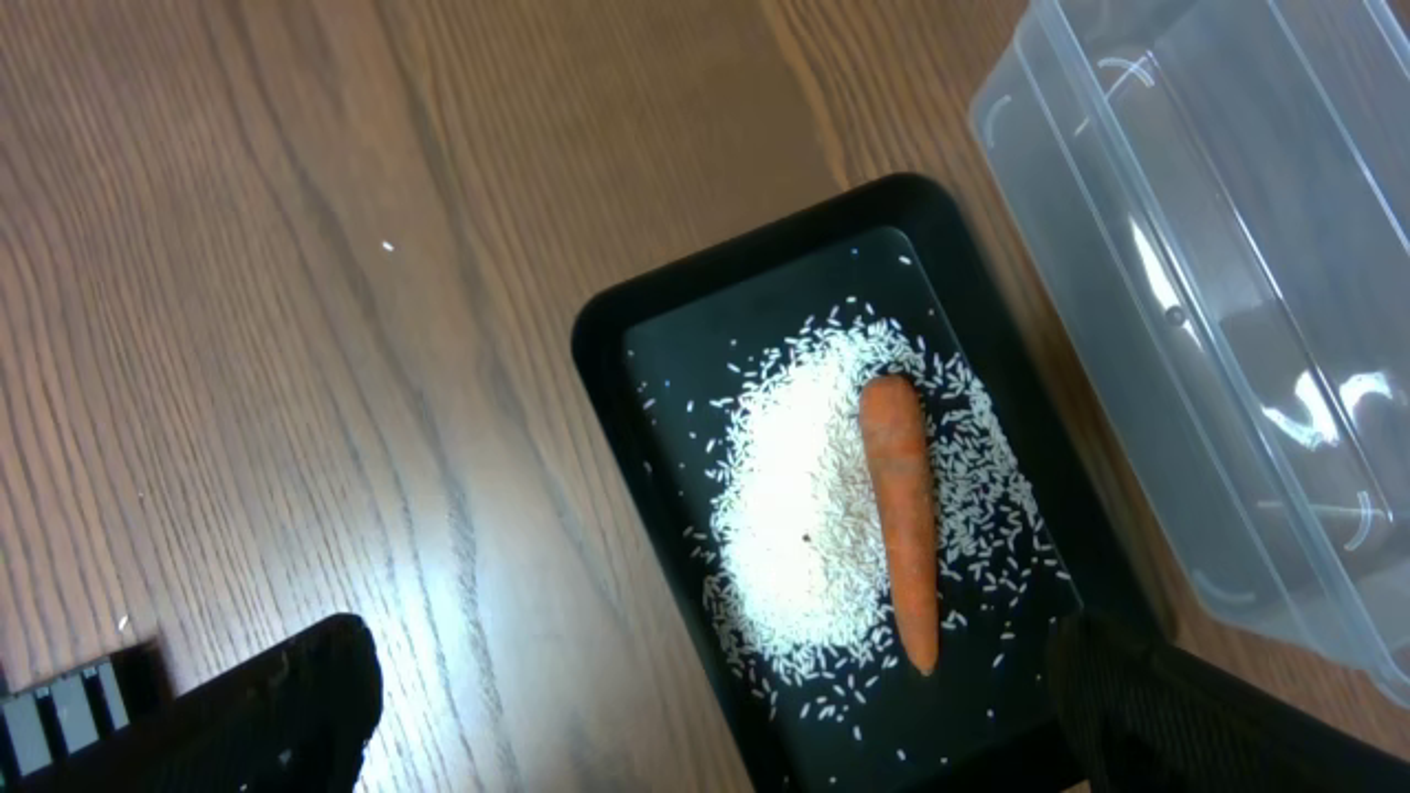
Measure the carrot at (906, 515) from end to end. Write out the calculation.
True size ≈ 13.9 cm
Opposite edges: (885, 376), (931, 672)
Size in pixels = sqrt((931 - 885)^2 + (672 - 376)^2) = 300 px
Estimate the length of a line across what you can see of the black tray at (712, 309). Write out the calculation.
True size ≈ 20.1 cm
Opposite edges: (680, 605), (1067, 440)
Size in pixels = sqrt((1067 - 680)^2 + (605 - 440)^2) = 421 px
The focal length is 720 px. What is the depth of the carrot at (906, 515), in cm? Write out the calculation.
Distance = focal length * true size / size in pixels = 720 * 13.9 / 300 = 33.4 cm
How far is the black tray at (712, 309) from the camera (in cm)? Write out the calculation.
Distance = focal length * true size / size in pixels = 720 * 20.1 / 421 = 34.4 cm
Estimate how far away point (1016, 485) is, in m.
0.35
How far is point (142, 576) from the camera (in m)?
0.33
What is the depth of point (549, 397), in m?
0.35
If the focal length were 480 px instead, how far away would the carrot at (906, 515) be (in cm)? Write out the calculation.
Distance = focal length * true size / size in pixels = 480 * 13.9 / 300 = 22.2 cm
